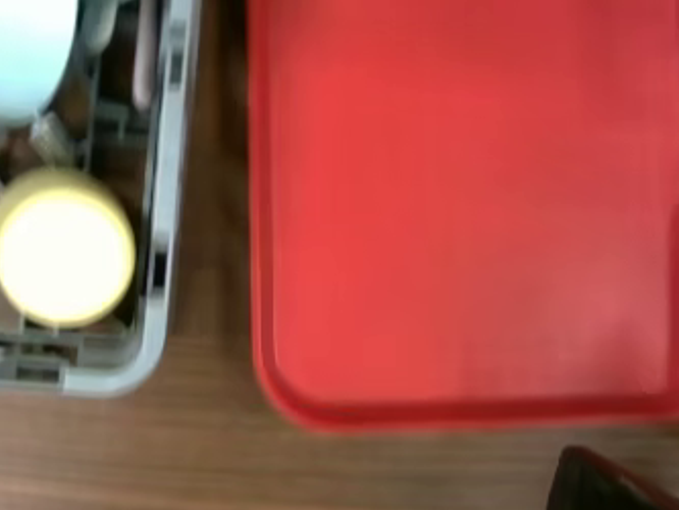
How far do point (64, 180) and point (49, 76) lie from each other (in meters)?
0.048

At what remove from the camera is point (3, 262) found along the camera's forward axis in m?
0.249

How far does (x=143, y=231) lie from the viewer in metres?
0.302

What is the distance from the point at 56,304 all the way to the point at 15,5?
4.86 inches

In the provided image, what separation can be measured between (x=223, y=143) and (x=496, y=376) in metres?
0.215

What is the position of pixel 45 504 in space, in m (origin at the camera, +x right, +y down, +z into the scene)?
(-0.164, 0.140, 0.350)

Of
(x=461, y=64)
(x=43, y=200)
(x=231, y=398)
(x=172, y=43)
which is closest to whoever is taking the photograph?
(x=43, y=200)

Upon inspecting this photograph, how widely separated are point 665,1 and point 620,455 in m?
0.292

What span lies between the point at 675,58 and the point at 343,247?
0.254 meters

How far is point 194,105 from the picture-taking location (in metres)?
0.380

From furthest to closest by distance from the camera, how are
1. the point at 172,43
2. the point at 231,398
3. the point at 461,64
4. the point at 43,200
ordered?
the point at 461,64, the point at 231,398, the point at 172,43, the point at 43,200

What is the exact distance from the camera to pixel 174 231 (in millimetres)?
277

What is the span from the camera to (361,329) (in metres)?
0.399

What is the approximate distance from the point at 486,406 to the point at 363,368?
7.8 centimetres

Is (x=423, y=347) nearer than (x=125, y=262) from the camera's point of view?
No

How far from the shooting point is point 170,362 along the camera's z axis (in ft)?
1.216

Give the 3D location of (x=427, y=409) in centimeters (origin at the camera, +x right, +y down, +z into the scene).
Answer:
(5.0, 9.1, 40.5)

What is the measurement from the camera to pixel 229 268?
0.381 m

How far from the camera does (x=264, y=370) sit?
37.2 centimetres

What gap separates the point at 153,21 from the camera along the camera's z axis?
1.008ft

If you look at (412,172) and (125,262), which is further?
(412,172)

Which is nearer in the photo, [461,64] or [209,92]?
[209,92]

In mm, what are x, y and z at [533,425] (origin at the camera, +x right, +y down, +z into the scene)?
(112, 101, 415)
